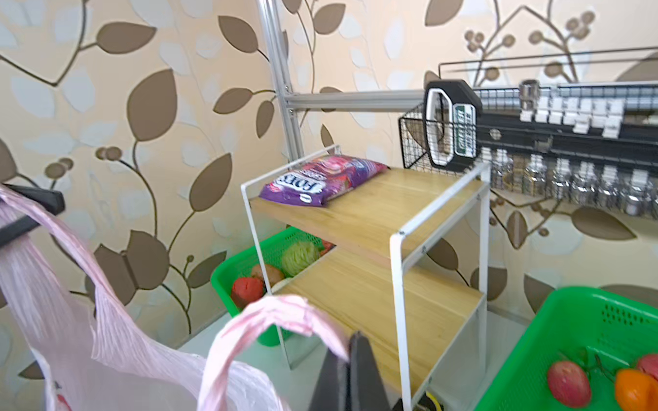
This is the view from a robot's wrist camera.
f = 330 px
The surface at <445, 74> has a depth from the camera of 22.8 inches.
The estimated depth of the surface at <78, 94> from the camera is 24.0 inches.
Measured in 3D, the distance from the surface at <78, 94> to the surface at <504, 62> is 29.6 inches.
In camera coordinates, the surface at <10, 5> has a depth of 20.7 inches.
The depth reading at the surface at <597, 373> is 20.5 inches.
